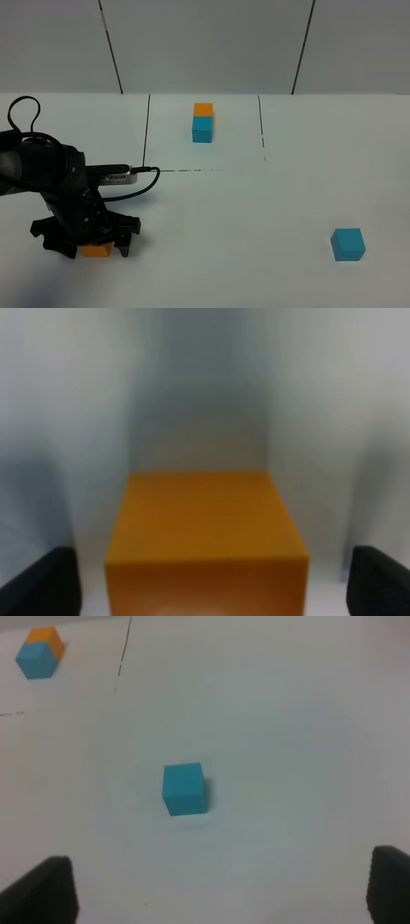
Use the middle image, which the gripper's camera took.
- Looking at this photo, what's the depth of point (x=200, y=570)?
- Point (x=200, y=570) is at a depth of 3.0 inches.
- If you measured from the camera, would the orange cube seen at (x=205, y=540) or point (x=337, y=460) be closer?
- Looking at the orange cube seen at (x=205, y=540) and point (x=337, y=460), the camera sits closer to the orange cube seen at (x=205, y=540).
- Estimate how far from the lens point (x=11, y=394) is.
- Point (x=11, y=394) lies at roughly 4.0 inches from the camera.
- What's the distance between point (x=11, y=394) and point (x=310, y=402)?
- distance from point (x=11, y=394) to point (x=310, y=402) is roughly 3.1 inches
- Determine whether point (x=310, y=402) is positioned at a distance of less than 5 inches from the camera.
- Yes
